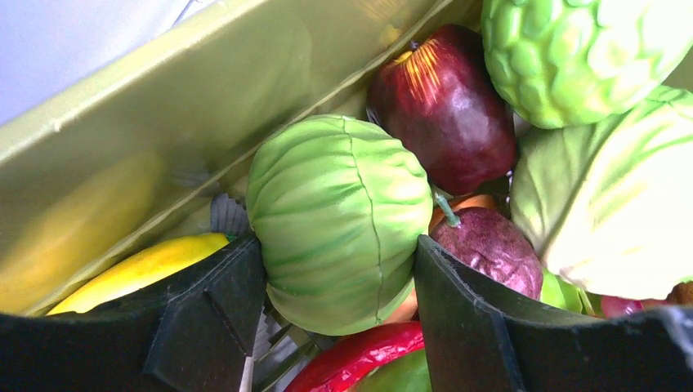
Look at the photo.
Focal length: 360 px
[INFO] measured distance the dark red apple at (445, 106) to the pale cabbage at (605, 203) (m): 0.075
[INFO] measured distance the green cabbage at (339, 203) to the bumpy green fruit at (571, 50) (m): 0.090
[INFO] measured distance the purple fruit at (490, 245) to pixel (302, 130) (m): 0.096
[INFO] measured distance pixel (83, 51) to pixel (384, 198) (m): 0.176
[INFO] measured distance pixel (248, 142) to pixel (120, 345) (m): 0.109
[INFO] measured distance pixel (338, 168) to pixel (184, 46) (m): 0.062
